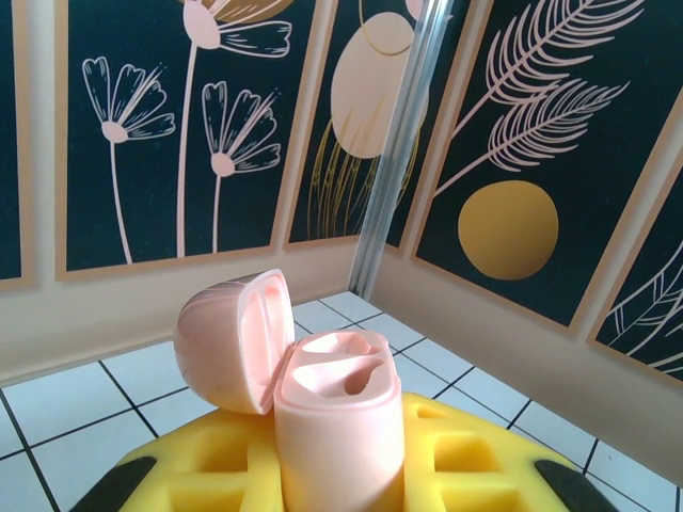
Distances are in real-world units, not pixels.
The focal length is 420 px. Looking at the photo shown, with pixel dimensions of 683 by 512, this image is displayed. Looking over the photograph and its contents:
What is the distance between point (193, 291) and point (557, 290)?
589mm

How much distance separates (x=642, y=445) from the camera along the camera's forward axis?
0.644 metres

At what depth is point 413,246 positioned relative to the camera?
874mm

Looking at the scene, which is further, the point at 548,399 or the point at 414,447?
the point at 548,399

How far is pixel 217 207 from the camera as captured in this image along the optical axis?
0.608 meters

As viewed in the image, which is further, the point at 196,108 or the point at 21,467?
the point at 196,108

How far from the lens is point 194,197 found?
57.4cm

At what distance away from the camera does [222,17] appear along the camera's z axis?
1.654 feet

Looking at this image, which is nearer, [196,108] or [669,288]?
[196,108]

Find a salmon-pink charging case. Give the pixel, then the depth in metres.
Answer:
(339, 427), 0.059 metres

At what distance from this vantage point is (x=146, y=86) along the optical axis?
47.3 centimetres

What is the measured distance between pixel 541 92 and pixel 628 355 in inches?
17.28

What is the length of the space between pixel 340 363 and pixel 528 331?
2.456ft

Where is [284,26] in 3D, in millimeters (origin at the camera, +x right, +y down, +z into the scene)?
(-75, -317, 571)

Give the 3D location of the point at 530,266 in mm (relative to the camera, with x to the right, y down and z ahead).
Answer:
(331, 13, 727)

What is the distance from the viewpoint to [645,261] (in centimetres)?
62.0

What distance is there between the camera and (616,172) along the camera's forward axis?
2.068 feet

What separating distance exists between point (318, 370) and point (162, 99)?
19.94 inches
